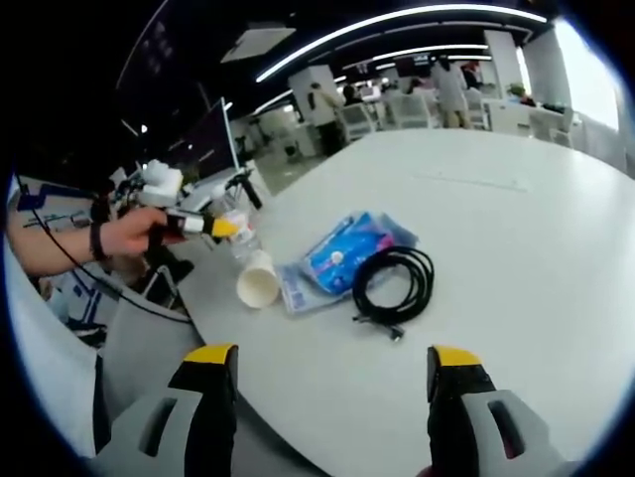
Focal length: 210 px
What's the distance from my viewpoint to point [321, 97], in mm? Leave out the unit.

2653

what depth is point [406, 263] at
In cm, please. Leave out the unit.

26.6

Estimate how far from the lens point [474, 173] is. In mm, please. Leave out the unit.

409

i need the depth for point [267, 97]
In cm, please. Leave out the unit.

367.8

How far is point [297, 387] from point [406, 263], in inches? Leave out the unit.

8.1

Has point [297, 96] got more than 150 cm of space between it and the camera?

Yes.

